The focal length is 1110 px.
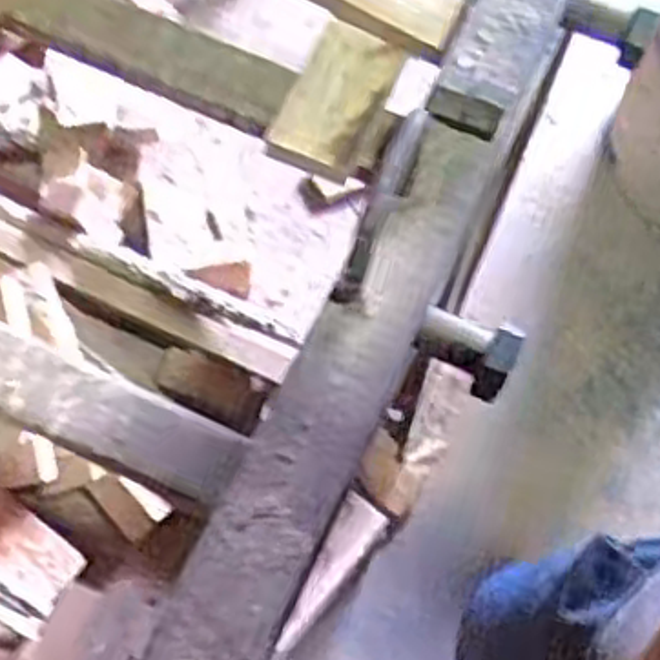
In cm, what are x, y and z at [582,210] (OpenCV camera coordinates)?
(32.7, -15.5, 143.9)

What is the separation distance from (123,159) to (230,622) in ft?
3.003

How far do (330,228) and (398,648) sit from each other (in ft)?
1.692

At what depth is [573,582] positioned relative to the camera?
670mm

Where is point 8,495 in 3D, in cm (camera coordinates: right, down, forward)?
(-36.4, 18.6, 126.9)

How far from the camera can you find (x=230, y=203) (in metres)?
1.400

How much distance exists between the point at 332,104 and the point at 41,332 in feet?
2.048

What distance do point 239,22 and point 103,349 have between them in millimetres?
473

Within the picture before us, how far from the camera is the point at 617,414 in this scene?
1402 mm

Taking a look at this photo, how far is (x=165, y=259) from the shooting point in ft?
4.456

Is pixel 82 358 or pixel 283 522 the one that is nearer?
pixel 283 522

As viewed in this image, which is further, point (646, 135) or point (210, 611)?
point (646, 135)

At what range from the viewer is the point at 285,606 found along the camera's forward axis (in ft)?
1.799

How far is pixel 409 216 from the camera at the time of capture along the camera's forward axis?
0.624m

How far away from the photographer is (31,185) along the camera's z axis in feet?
4.418

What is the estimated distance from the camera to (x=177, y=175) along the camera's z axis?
1378 mm

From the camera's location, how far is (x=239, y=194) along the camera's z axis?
1.413 meters

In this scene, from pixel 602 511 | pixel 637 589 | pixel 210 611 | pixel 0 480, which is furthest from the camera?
pixel 602 511

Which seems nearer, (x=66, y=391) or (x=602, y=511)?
(x=66, y=391)

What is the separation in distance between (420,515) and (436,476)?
0.055 meters

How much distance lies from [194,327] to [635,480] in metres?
0.576

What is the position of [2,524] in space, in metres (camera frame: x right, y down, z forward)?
(-0.369, 0.218, 1.266)

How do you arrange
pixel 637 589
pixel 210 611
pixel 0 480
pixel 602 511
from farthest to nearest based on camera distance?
pixel 602 511 → pixel 0 480 → pixel 637 589 → pixel 210 611
